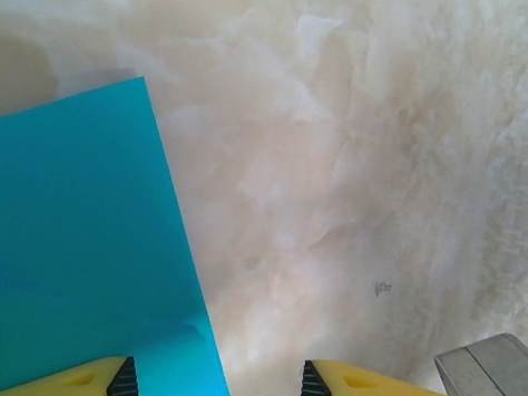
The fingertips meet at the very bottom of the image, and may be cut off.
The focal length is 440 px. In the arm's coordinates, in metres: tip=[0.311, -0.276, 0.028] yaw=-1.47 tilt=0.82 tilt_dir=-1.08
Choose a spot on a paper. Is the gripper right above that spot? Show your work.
Paper: pixel (28, 257)
Where the gripper would land: (176, 356)
Gap right in the image: about -0.032 m
Gap up in the image: about 0.029 m
Image right, in the arm's axes = (cos(yaw), sin(yaw)) = (cos(-1.47), sin(-1.47)) = (0.101, -0.995)
Image up, in the arm's axes = (-sin(yaw), cos(yaw)) = (0.995, 0.101)
Move = gap right * image right + gap up * image up = -0.032 * (0.101, -0.995) + 0.029 * (0.995, 0.101) = (0.026, 0.035) m
New position = tip + move = (0.311, -0.276) + (0.026, 0.035) = (0.337, -0.241) m
Length of the move = sqrt(0.026^2 + 0.035^2) = 0.044 m
Lined up (within 0.02 m)? 0.044 >= 0.02, so no
